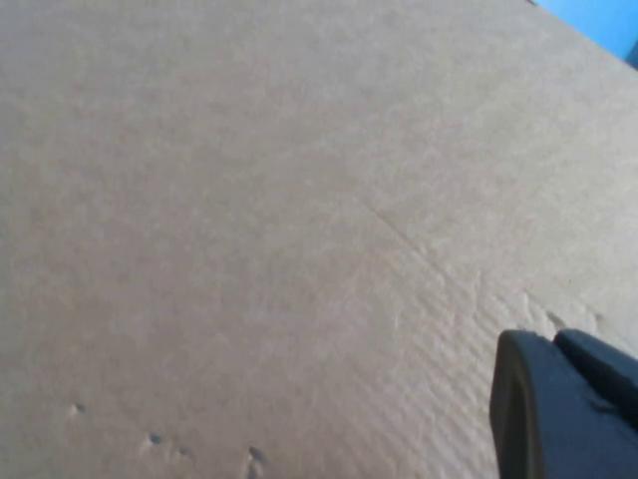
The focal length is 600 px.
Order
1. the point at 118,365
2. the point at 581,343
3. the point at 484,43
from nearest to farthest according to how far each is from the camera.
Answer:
1. the point at 581,343
2. the point at 118,365
3. the point at 484,43

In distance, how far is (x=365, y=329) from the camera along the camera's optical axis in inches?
5.99

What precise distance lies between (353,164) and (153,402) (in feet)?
0.32

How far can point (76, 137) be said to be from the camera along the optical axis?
0.565ft

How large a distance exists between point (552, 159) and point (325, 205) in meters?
0.09

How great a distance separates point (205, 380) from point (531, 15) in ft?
0.74

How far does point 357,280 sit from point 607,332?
7.1 cm

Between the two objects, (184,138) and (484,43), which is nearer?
(184,138)

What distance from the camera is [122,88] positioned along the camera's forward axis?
0.619ft

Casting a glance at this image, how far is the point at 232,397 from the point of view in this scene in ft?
0.44

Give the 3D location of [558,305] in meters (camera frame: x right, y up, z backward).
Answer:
(0.069, -0.016, -0.171)

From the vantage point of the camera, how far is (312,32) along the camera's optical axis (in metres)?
0.23

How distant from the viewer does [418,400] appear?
0.469 feet

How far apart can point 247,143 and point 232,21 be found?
6.5 cm

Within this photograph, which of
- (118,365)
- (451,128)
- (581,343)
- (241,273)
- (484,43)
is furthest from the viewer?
(484,43)

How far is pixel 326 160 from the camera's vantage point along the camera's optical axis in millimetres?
188

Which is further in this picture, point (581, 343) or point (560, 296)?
point (560, 296)

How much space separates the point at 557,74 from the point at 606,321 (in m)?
0.12

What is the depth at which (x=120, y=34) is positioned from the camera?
205 millimetres

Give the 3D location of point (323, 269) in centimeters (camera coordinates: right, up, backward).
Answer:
(0.3, -0.6, -16.1)

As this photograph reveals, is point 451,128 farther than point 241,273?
Yes

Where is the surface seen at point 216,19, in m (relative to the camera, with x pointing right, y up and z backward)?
(-0.035, 0.083, -0.222)

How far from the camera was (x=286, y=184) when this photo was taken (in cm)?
17.8
